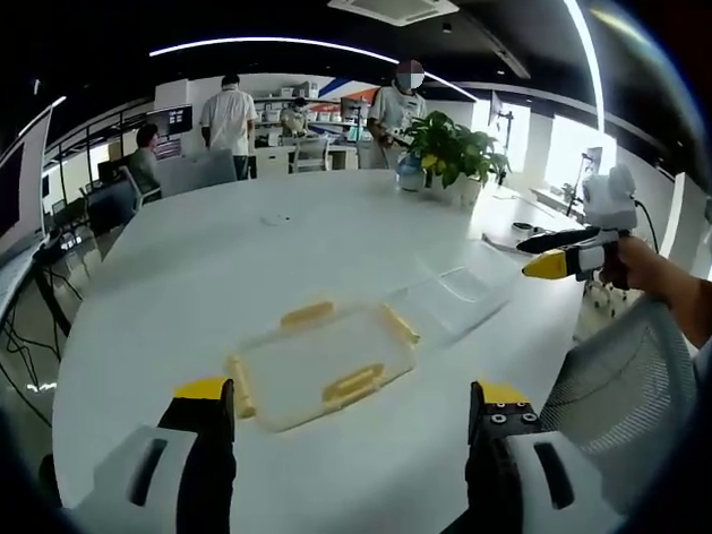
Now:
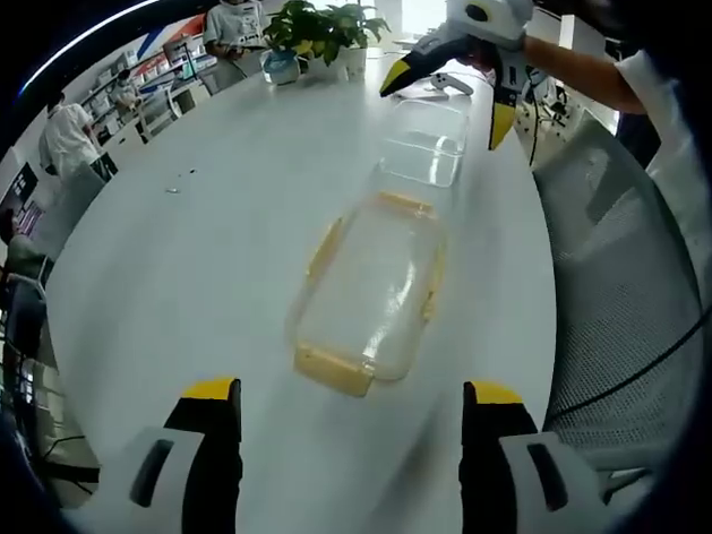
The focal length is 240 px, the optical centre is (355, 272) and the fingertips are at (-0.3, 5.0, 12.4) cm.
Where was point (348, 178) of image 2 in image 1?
[376, 284]
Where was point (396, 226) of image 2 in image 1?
[375, 336]
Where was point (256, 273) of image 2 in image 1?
[259, 305]
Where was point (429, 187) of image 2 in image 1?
[437, 324]
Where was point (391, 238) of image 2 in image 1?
[362, 340]
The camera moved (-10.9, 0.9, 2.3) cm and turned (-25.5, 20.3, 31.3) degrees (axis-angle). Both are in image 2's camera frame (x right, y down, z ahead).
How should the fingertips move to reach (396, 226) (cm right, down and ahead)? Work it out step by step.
Same point in image 1: (375, 336)
Lens distortion: small
Without the rotation = (375, 336) rotated by (25.5, -20.3, -31.3) degrees = (293, 235)
Shift in x = 293 - 396 = -103 px
Pixels from centre = 293 - 355 = -62 px
Depth = (focal length * move right - pixels from centre * move ahead) / shift = (240 * (-10.9) - (-62) * 2.3) / (-103) = (-2616 - (-142.6)) / (-103) = -2473.4 / (-103) = 24.0 cm
Right of the camera: about 4.3 cm
Down from the camera: about -4.7 cm
Offset = (right, down, depth) - fingertips = (4.3, -4.7, 24.0) - (-0.3, 5.0, 12.4) = (4.6, -9.7, 11.6) cm
Would the fingertips close on that exact spot? no
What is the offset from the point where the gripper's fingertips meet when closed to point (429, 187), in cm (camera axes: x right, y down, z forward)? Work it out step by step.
Same point in image 1: (437, 324)
Lens distortion: small
Without the rotation = (437, 324) rotated by (25.5, -20.3, -31.3) degrees = (338, 193)
Shift in x = 338 - 429 = -91 px
Pixels from centre = 338 - 355 = -17 px
Depth = (focal length * move right - pixels from centre * move ahead) / shift = (240 * (-10.9) - (-17) * 2.3) / (-91) = (-2616 - (-39.1)) / (-91) = -2576.9 / (-91) = 28.3 cm
Right of the camera: about 9.5 cm
Down from the camera: about -10.9 cm
Offset = (right, down, depth) - fingertips = (9.5, -10.9, 28.3) - (-0.3, 5.0, 12.4) = (9.8, -15.9, 15.9) cm
Would the fingertips close on that exact spot? no
